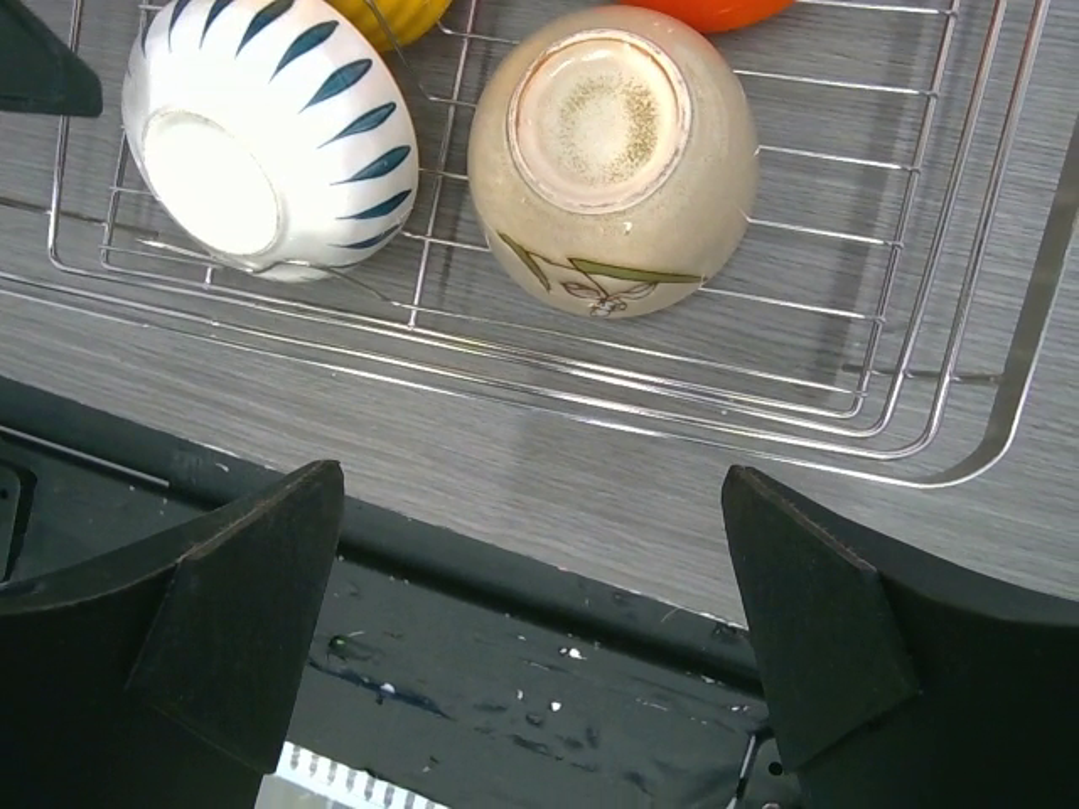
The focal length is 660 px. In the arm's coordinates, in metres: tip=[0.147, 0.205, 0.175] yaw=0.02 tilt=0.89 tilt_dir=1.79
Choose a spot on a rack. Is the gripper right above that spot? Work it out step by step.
Rack: pixel (818, 354)
Spot straight below the gripper: (620, 439)
Offset right in the image ≈ 0.086 m
Offset up in the image ≈ 0.038 m
Image right, in the arm's axes = (cos(yaw), sin(yaw)) = (cos(0.02), sin(0.02)) = (1.000, 0.020)
Image up, in the arm's axes = (-sin(yaw), cos(yaw)) = (-0.020, 1.000)
Move = offset right * image right + offset up * image up = 0.086 * (1.000, 0.020) + 0.038 * (-0.020, 1.000) = (0.085, 0.040) m
Goal = tip + move = (0.147, 0.205) + (0.085, 0.040) = (0.232, 0.245) m
Length of the move = sqrt(0.085^2 + 0.040^2) = 0.094 m
Lined up (within 0.02 m)? 0.094 >= 0.02, so no
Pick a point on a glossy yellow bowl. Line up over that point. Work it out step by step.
Glossy yellow bowl: pixel (413, 26)
Spot straight below the gripper: (620, 439)
Offset right in the image ≈ -0.078 m
Offset up in the image ≈ 0.171 m
Image right, in the arm's axes = (cos(yaw), sin(yaw)) = (cos(0.02), sin(0.02)) = (1.000, 0.020)
Image up, in the arm's axes = (-sin(yaw), cos(yaw)) = (-0.020, 1.000)
Move = offset right * image right + offset up * image up = -0.078 * (1.000, 0.020) + 0.171 * (-0.020, 1.000) = (-0.081, 0.169) m
Goal = tip + move = (0.147, 0.205) + (-0.081, 0.169) = (0.066, 0.374) m
Length of the move = sqrt((-0.081)^2 + 0.169^2) = 0.187 m
Already lined up (within 0.02 m)? 0.187 >= 0.02, so no
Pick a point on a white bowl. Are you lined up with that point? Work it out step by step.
White bowl: pixel (272, 135)
Spot straight below the gripper: (620, 439)
Offset right in the image ≈ -0.100 m
Offset up in the image ≈ 0.104 m
Image right, in the arm's axes = (cos(yaw), sin(yaw)) = (cos(0.02), sin(0.02)) = (1.000, 0.020)
Image up, in the arm's axes = (-sin(yaw), cos(yaw)) = (-0.020, 1.000)
Move = offset right * image right + offset up * image up = -0.100 * (1.000, 0.020) + 0.104 * (-0.020, 1.000) = (-0.102, 0.102) m
Goal = tip + move = (0.147, 0.205) + (-0.102, 0.102) = (0.045, 0.307) m
Length of the move = sqrt((-0.102)^2 + 0.102^2) = 0.144 m
Lined up (within 0.02 m)? 0.144 >= 0.02, so no
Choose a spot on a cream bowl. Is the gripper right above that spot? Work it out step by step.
Cream bowl: pixel (612, 142)
Spot straight below the gripper: (620, 439)
Offset right in the image ≈ 0.009 m
Offset up in the image ≈ 0.102 m
Image right, in the arm's axes = (cos(yaw), sin(yaw)) = (cos(0.02), sin(0.02)) = (1.000, 0.020)
Image up, in the arm's axes = (-sin(yaw), cos(yaw)) = (-0.020, 1.000)
Move = offset right * image right + offset up * image up = 0.009 * (1.000, 0.020) + 0.102 * (-0.020, 1.000) = (0.007, 0.102) m
Goal = tip + move = (0.147, 0.205) + (0.007, 0.102) = (0.154, 0.307) m
Length of the move = sqrt(0.007^2 + 0.102^2) = 0.102 m
Lined up (within 0.02 m)? 0.102 >= 0.02, so no
